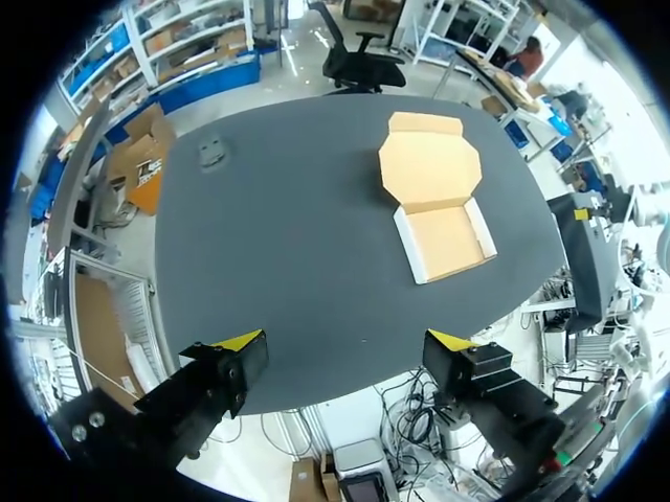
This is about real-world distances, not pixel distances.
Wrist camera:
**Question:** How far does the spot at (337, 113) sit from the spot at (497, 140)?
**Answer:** Best guess: 59.4 centimeters.

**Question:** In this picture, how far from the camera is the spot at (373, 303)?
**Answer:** The depth is 37.9 centimeters.

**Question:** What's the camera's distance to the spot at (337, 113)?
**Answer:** The spot at (337, 113) sits about 48.9 centimeters away.

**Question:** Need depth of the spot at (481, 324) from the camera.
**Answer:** Somewhere near 39.5 centimeters.

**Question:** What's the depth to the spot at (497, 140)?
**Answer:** That's 58.0 centimeters.

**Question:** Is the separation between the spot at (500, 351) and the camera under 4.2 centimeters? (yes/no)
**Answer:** No

